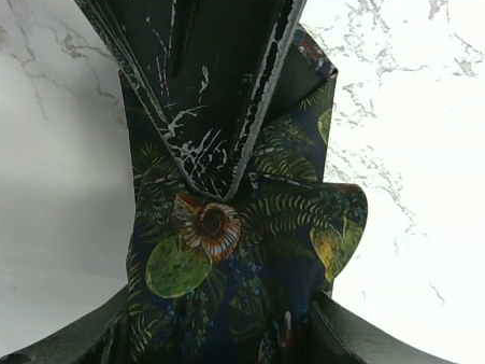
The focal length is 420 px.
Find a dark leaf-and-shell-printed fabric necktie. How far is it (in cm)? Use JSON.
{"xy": [226, 277], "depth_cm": 10.7}
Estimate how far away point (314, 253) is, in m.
0.11
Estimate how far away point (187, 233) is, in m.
0.11
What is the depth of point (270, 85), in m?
0.09
